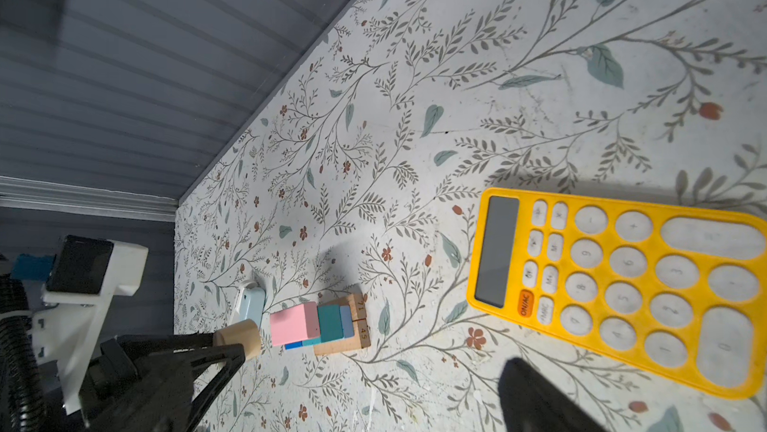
Operator: Scanning the photo from the right edge inward, does the pink block at <294, 323> show up later than the yellow calculator at <646, 281>?
[A] no [B] yes
Robot: [B]
Operator: If the photo were cut vertically halfway between the yellow calculator at <646, 281> and the pink block at <294, 323>, would the pink block at <294, 323> be on the left or right piece?
[A] right [B] left
Robot: [B]
Operator: A helper must lay a rope straight from the camera to one object. Which requires the shortest rope, the yellow calculator at <646, 281> or the tan cylinder at <241, 333>?
[A] the tan cylinder [B] the yellow calculator
Robot: [B]
Operator: Does the tan cylinder at <241, 333> appear somewhere other than left of the photo's centre?
[A] yes [B] no
Robot: [B]
Operator: Moving straight at a fixed speed, which of the yellow calculator at <646, 281> or the pink block at <294, 323> would take the camera fewer seconds to touch?
[A] the pink block [B] the yellow calculator
Robot: [B]
